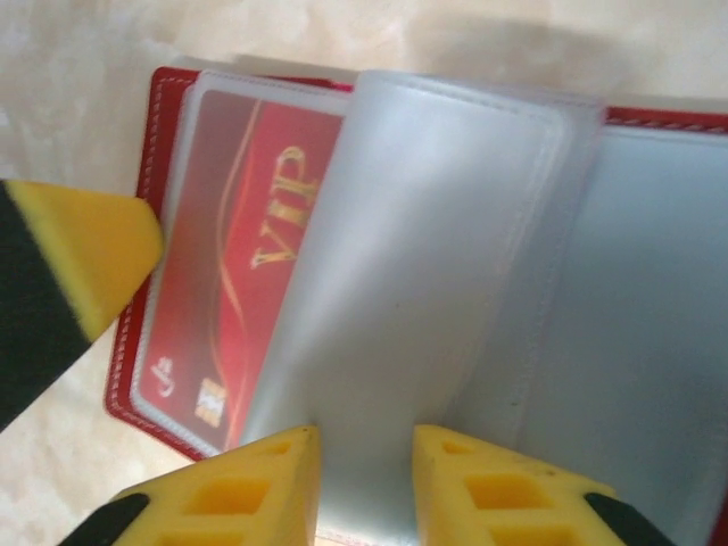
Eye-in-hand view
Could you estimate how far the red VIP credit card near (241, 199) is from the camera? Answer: Close to 10.8 centimetres.
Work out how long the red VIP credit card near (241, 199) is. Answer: close to 9.0 centimetres
